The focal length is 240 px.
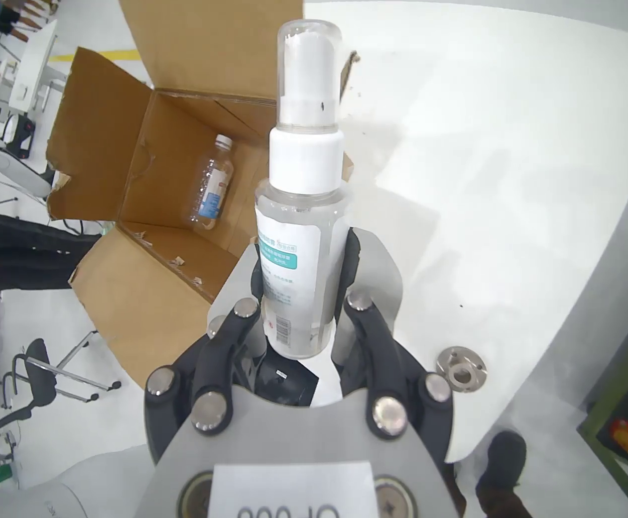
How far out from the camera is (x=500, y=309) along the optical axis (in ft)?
0.948

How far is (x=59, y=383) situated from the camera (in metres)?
1.921

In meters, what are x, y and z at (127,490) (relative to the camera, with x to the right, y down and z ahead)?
(-0.301, 0.378, 0.347)

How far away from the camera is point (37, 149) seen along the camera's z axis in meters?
2.838

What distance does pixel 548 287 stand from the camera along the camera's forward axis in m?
0.268

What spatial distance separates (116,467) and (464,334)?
0.601 m

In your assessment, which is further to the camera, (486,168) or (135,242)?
(135,242)

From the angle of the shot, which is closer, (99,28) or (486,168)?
(486,168)

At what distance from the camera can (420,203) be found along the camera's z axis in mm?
329

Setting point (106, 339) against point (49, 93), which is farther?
point (49, 93)

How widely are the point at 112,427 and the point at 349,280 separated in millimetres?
2537

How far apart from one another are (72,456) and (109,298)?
2.972 meters

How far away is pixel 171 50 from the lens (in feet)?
0.893

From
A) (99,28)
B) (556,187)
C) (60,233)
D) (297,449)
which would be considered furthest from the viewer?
(99,28)

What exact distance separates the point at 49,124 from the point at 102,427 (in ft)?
12.337

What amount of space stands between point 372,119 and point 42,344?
2.342 metres

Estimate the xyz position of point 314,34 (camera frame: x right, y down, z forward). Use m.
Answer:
(0.000, -0.066, 0.065)

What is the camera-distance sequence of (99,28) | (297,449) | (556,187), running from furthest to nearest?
(99,28)
(556,187)
(297,449)

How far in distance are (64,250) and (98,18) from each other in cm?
276.7

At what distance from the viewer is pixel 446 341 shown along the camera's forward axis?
31.5 cm

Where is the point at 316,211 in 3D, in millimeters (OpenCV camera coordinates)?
(0, -17, 86)

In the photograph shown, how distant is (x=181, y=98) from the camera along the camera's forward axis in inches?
13.28

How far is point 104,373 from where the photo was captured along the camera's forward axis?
174.3cm
